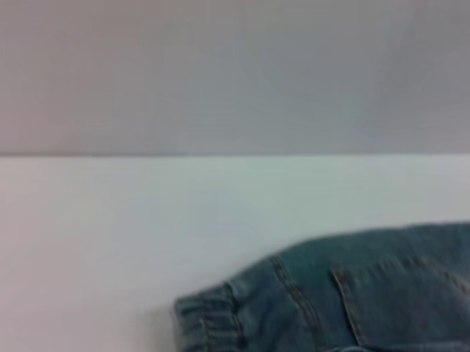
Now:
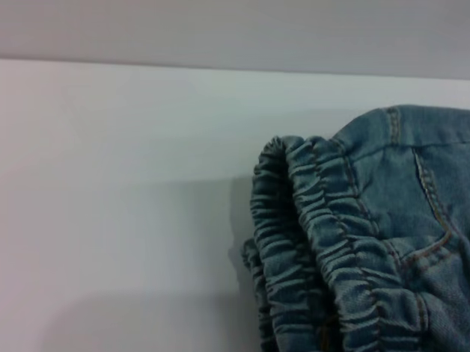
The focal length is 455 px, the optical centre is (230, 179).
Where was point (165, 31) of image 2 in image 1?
[156, 130]
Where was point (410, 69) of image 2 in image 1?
[347, 148]
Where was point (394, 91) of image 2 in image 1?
[334, 166]
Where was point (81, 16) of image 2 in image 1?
[95, 123]
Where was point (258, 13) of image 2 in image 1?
[224, 115]
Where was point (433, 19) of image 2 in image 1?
[358, 113]
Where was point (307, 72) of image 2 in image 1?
[267, 154]
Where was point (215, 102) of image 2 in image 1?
[194, 180]
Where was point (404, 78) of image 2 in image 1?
[343, 155]
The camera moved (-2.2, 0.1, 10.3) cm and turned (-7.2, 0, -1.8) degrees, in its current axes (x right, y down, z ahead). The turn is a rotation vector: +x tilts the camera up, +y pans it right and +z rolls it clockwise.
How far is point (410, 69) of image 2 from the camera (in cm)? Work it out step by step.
In image 1: (347, 148)
Lens distortion: small
Corrected for the turn = (347, 148) rotated by (7.2, 0, 1.8) degrees = (351, 94)
Parallax in x = 351 - 410 = -59 px
Pixels from centre = 351 - 230 = 121 px
Depth = (focal length * move right - pixels from centre * move ahead) / parallax = (455 * (-2.2) - 121 * 10.3) / (-59) = (-1001 - 1246.3) / (-59) = -2247.3 / (-59) = 38.1 cm
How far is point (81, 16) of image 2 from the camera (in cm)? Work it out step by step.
In image 1: (95, 123)
Lens distortion: small
Corrected for the turn = (95, 123) rotated by (7.2, 0, 1.8) degrees = (94, 59)
Parallax in y = 59 - 16 = 43 px
Pixels from centre = 59 - 179 = -120 px
Depth = (focal length * move down - pixels from centre * move ahead) / parallax = (455 * 0.1 - (-120) * 10.3) / 43 = (45.5 - (-1236)) / 43 = 1281.5 / 43 = 29.8 cm
